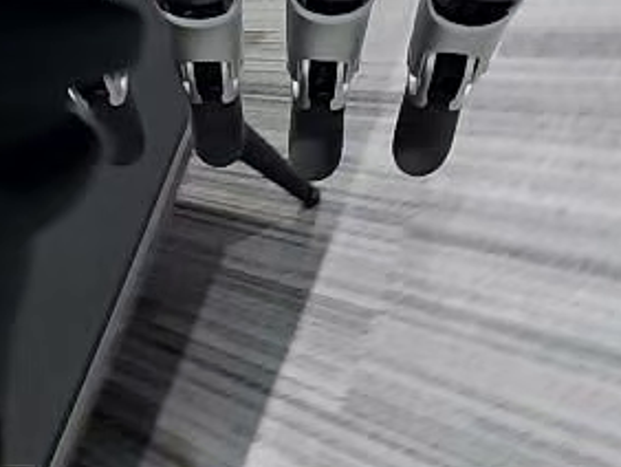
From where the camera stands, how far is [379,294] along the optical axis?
0.691 m

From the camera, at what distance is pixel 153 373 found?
80.5 cm

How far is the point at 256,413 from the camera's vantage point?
0.711 metres

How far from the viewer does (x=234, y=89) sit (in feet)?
0.586

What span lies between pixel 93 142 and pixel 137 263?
489mm

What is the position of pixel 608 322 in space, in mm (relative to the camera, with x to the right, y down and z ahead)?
(240, 74, 576)

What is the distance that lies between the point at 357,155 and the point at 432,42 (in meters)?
0.627

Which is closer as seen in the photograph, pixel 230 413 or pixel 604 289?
pixel 604 289

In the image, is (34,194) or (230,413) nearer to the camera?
(34,194)

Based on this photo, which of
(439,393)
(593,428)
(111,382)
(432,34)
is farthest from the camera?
(111,382)

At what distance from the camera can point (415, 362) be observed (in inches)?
25.37

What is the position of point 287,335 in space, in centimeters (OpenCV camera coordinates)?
(-2.5, 10.9, 72.7)

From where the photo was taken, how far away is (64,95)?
0.232ft

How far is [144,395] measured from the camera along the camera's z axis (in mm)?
798

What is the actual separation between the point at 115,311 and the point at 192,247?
1.027 ft

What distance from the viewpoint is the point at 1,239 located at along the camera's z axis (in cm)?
6.6

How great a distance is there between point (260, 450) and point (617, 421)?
13.10 inches

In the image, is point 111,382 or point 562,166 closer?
point 562,166

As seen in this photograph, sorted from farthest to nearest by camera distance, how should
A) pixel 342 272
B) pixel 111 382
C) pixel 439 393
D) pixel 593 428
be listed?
pixel 111 382 > pixel 342 272 > pixel 439 393 > pixel 593 428

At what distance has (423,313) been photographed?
0.659 m

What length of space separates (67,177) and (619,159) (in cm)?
62.6

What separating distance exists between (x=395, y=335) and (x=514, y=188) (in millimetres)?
173

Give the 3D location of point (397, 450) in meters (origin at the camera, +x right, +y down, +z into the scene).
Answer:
(0.079, 0.198, 0.620)
